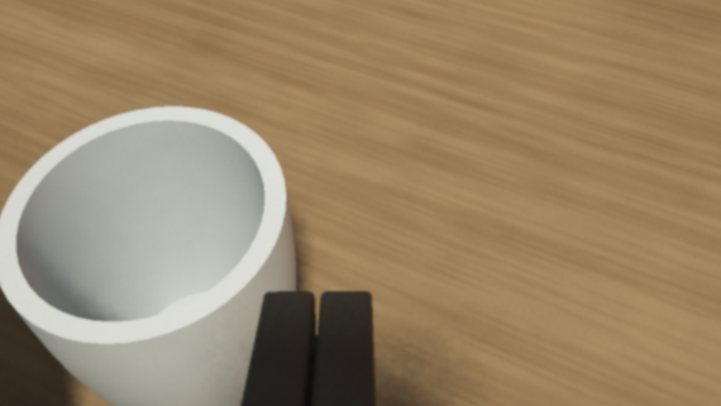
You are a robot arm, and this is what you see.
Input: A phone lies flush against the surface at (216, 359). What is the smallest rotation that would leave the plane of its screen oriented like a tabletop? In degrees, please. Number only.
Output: 87
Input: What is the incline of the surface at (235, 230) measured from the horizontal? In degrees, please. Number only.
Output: 81
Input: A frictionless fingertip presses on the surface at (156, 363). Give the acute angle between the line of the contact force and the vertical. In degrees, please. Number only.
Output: 89
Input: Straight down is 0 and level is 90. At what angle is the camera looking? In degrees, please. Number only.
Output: 37
